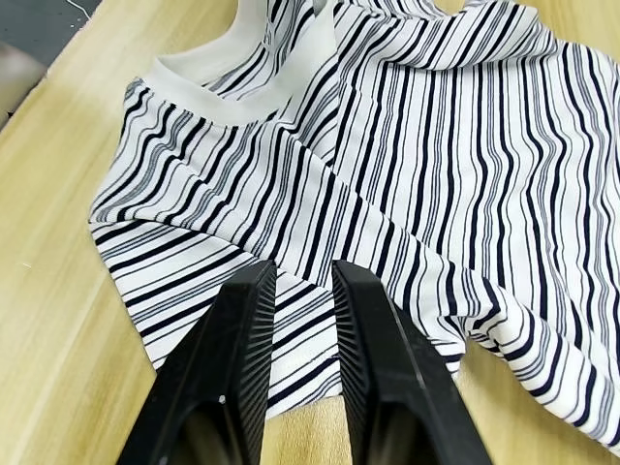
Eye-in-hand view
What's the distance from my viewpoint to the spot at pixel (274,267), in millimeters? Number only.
96
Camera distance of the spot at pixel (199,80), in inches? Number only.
7.3
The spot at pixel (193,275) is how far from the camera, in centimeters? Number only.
14.5
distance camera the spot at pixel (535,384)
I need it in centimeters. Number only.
13.3
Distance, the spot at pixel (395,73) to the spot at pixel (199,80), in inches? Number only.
5.2
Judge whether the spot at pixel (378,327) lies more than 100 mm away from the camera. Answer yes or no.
No
